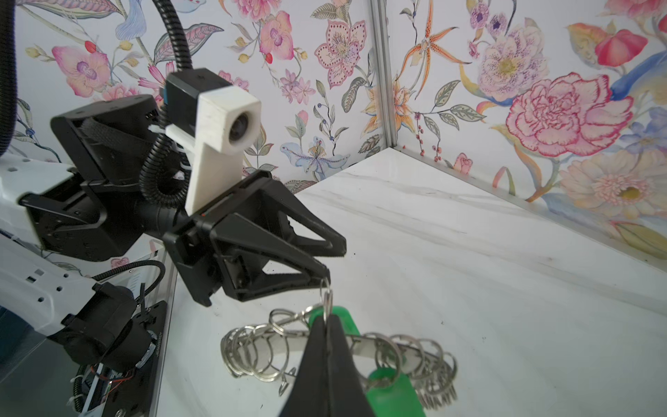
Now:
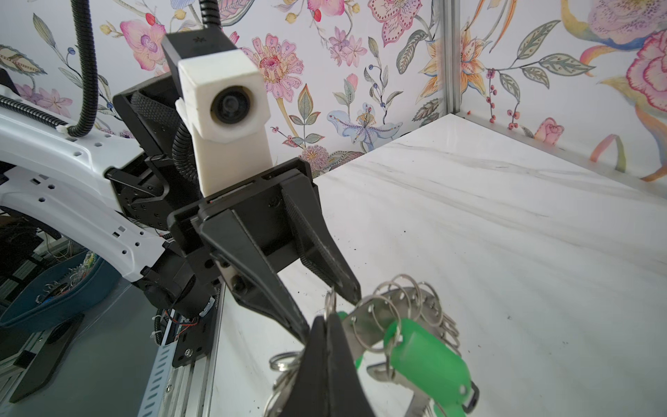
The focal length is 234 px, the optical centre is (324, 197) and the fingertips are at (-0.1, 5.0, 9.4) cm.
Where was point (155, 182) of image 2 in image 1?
[86, 207]
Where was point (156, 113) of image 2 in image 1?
[112, 139]
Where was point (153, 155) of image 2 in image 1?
[92, 179]
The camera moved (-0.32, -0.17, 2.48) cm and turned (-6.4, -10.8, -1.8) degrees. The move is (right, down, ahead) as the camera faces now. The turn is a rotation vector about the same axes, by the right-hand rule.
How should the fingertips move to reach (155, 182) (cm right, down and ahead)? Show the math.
In image 1: (86, 207)
Lens distortion: small
With the camera's turn undone = (86, 207) rotated by (6.4, 10.8, 1.8) degrees = (162, 175)
Shift in x = 162 - 155 = 7 px, too small to triangulate
Depth ~ 22.4 cm
Right of the camera = (x - centre x) * depth / focal length = (155 - 324) * 22.4 / 234 = -16.2 cm
Down from the camera = (y - centre y) * depth / focal length = (182 - 197) * 22.4 / 234 = -1.4 cm
Offset = (right, down, depth) - fingertips = (-16.2, -1.4, 22.4) - (-0.1, 5.0, 9.4) = (-16.1, -6.4, 13.0) cm
Would the fingertips close on that exact spot? no
